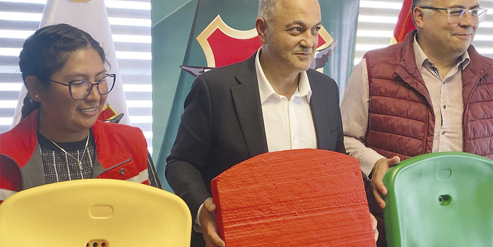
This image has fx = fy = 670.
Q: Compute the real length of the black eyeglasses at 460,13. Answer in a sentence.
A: I'd guess 17 cm.
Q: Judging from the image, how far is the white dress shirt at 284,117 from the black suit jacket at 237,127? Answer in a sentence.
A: It comes to 12 cm.
